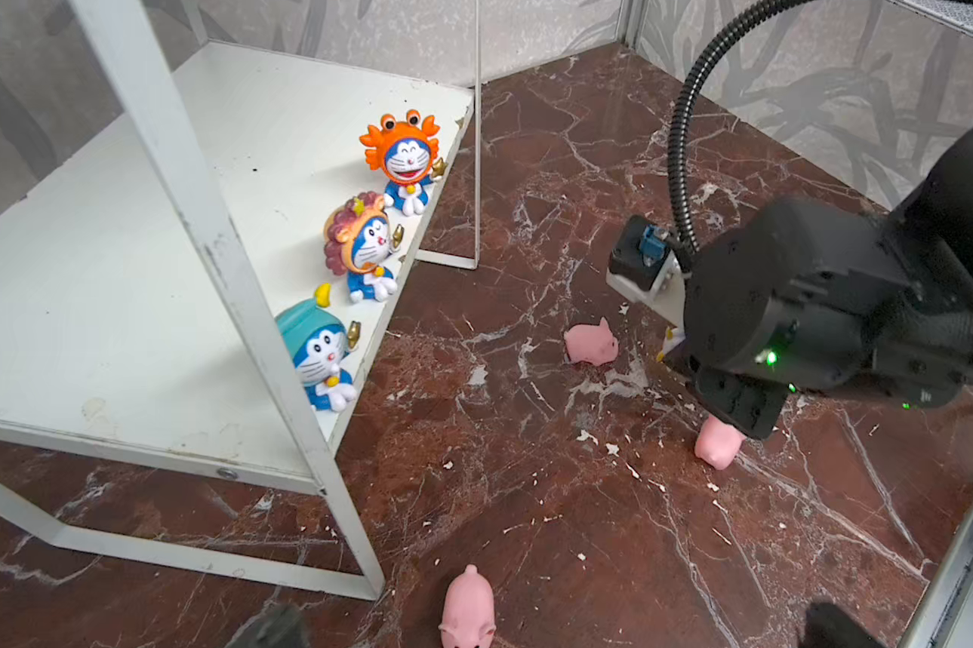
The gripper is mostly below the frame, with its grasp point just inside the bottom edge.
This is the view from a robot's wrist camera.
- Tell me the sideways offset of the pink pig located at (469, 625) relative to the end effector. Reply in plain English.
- Something like 47 mm left.
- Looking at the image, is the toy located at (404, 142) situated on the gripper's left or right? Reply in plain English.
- left
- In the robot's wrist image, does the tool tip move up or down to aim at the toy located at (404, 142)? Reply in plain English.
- Move the hand up.
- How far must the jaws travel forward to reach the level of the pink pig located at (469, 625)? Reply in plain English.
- About 136 mm along the axis.
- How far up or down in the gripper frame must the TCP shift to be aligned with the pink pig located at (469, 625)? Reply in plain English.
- Move the gripper 184 mm down.
